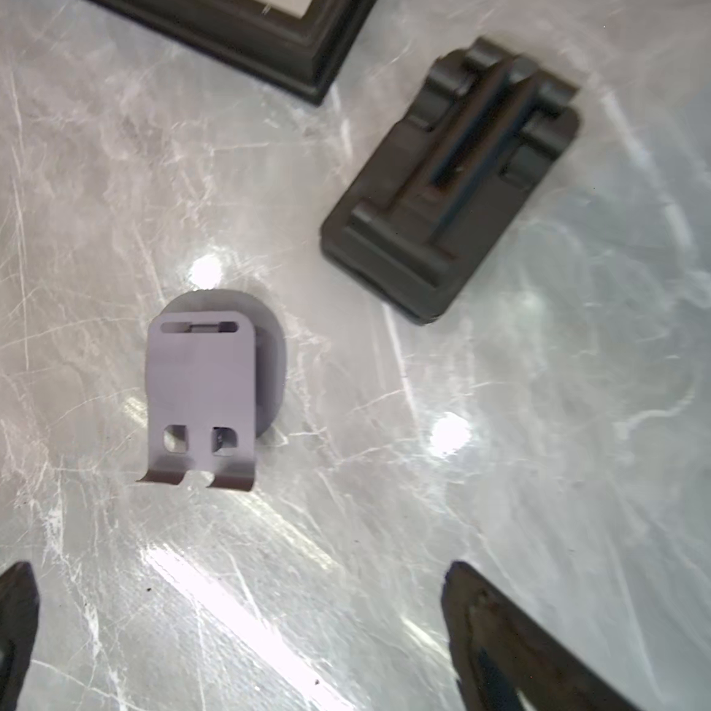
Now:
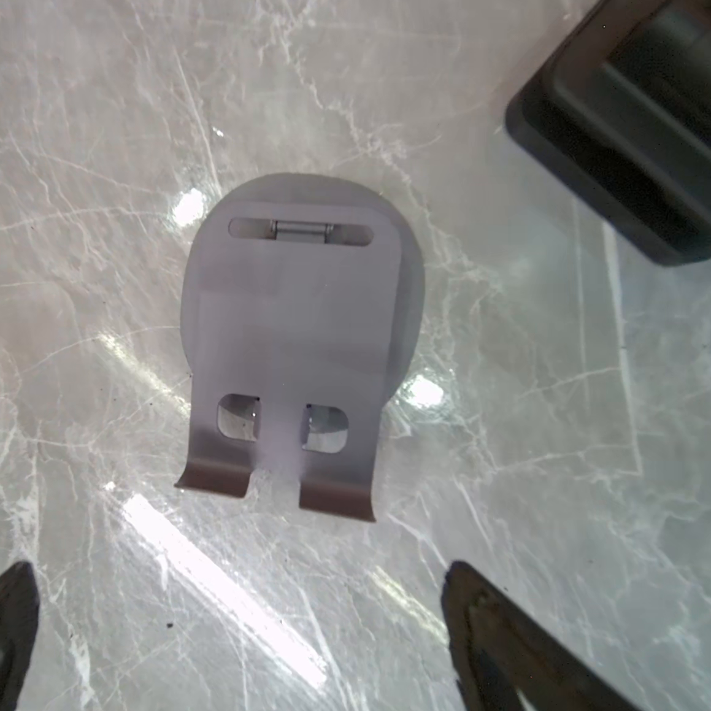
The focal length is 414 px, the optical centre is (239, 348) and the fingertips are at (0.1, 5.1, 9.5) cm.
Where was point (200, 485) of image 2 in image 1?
[153, 481]
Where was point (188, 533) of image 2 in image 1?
[158, 522]
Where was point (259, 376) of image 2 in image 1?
[184, 412]
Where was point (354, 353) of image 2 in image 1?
[236, 394]
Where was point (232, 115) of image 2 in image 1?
[168, 257]
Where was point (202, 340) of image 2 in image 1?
[151, 394]
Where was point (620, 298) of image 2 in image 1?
[398, 347]
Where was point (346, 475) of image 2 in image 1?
[239, 468]
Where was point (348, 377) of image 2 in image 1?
[234, 409]
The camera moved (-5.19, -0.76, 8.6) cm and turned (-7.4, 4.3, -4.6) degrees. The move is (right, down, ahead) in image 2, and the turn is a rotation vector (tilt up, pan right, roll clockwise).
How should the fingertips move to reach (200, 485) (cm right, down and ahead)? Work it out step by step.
Match in image 1: (153, 481)
Lens distortion: small
Without the rotation = (153, 481) rotated by (7.4, -4.3, 4.6) degrees = (115, 418)
Parallax in x = 115 - 200 = -85 px
Pixels from centre = 115 - 239 = -124 px
Depth = (focal length · move right - pixels from centre · move ahead) / parallax = (414 · (-5.19) - (-124) · 8.6) / (-85) = (-2148.66 - (-1066.4)) / (-85) = -1082.26 / (-85) = 12.7 cm
Right of the camera ≈ -1.2 cm
Down from the camera ≈ 3.9 cm
From the fingertips = (right, down, depth) - fingertips = (-1.2, 3.9, 12.7) - (0.1, 5.1, 9.5) = (-1.3, -1.2, 3.2) cm
Between the fingers? no
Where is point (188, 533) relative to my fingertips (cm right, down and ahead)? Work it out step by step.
Match in image 1: (158, 522)
Lens distortion: small
Without the rotation = (158, 522) rotated by (7.4, -4.3, 4.6) degrees = (118, 457)
Parallax in y = 457 - 533 = -76 px
Pixels from centre = 457 - 348 = 109 px
Depth = (focal length · move down - pixels from centre · move ahead) / parallax = (414 · (-0.76) - 109 · 8.6) / (-76) = (-314.64 - 937.4) / (-76) = -1252.04 / (-76) = 16.5 cm
Right of the camera ≈ -2.0 cm
Down from the camera ≈ 6.8 cm
From the fingertips = (right, down, depth) - fingertips = (-2.0, 6.8, 16.5) - (0.1, 5.1, 9.5) = (-2.1, 1.7, 7.0) cm
Between the fingers? no
